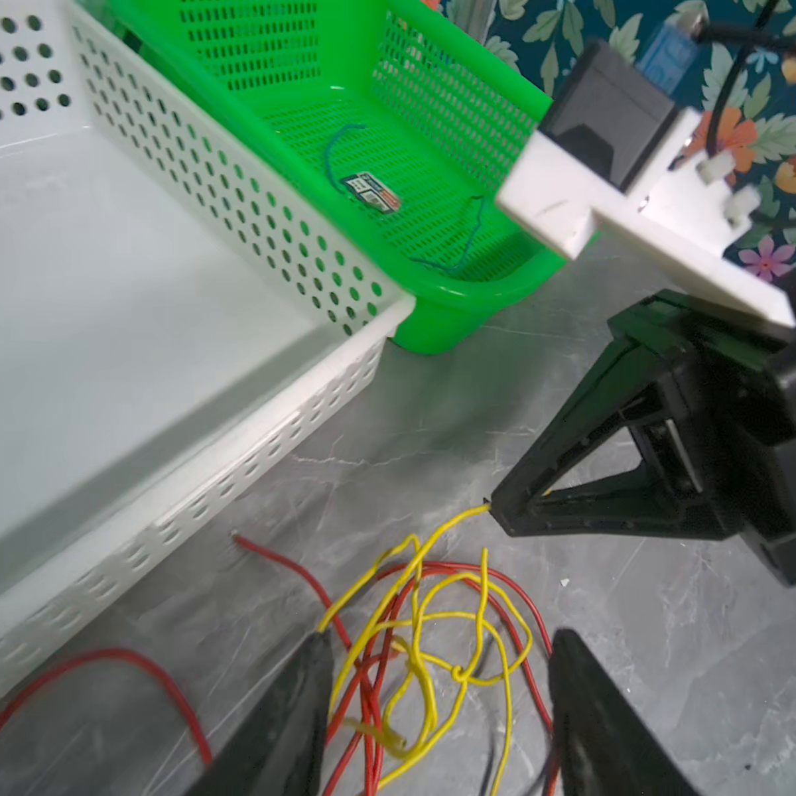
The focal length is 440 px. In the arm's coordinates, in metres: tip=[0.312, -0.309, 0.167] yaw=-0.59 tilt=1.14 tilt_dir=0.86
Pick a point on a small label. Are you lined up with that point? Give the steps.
Small label: pixel (362, 184)
Where the gripper would land if it went straight down: (368, 716)
Offset right in the picture ≈ -0.051 m
Offset up in the picture ≈ 0.389 m
Picture right, in the arm's axes = (cos(yaw), sin(yaw)) = (cos(-0.59), sin(-0.59)) = (0.831, -0.556)
Picture up, in the arm's axes = (-sin(yaw), cos(yaw)) = (0.556, 0.831)
Move = offset right · picture right + offset up · picture up = -0.051 · (0.831, -0.556) + 0.389 · (0.556, 0.831) = (0.174, 0.352) m
Target = tip + move = (0.312, -0.309) + (0.174, 0.352) = (0.486, 0.043) m
Distance to move = √(0.174² + 0.352²) = 0.393 m
Lined up (within 0.02 m)? 0.393 ≥ 0.02, so no
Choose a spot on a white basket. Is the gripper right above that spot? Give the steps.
White basket: pixel (110, 319)
Where the gripper would land if it went straight down: (368, 716)
Offset right in the picture ≈ -0.184 m
Offset up in the picture ≈ 0.190 m
Picture right, in the arm's axes = (cos(yaw), sin(yaw)) = (cos(-0.59), sin(-0.59)) = (0.831, -0.556)
Picture up, in the arm's axes = (-sin(yaw), cos(yaw)) = (0.556, 0.831)
Move = offset right · picture right + offset up · picture up = -0.184 · (0.831, -0.556) + 0.190 · (0.556, 0.831) = (-0.047, 0.260) m
Target = tip + move = (0.312, -0.309) + (-0.047, 0.260) = (0.265, -0.049) m
Distance to move = √((-0.047)² + 0.260²) = 0.264 m
Lined up (within 0.02 m)? 0.264 ≥ 0.02, so no
